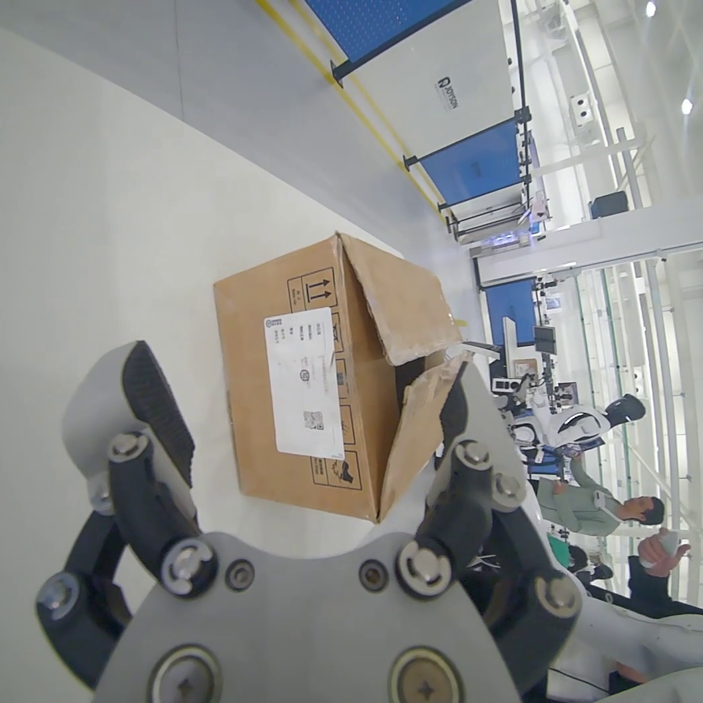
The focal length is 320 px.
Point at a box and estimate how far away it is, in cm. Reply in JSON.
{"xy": [301, 412], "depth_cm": 30.3}
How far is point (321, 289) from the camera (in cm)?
27.8
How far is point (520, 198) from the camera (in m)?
4.275
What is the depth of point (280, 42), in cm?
156.1
